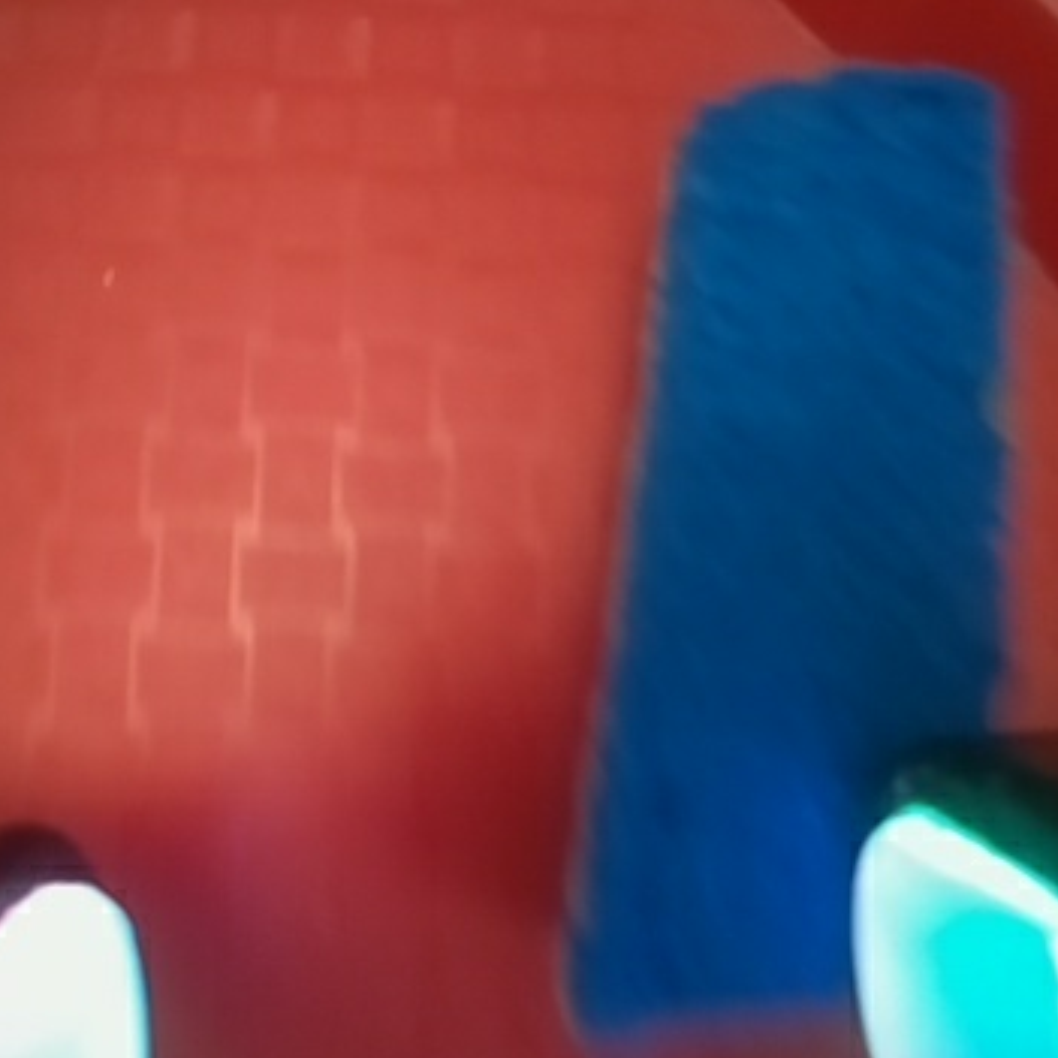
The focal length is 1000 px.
> From this vantage point, how far off is the blue sponge at (x=818, y=529)?
103 mm
> What width must the gripper clear to close on the blue sponge at (x=818, y=529)?
39 mm
> how long is the blue sponge at (x=818, y=529) actually, not in the image
102 mm
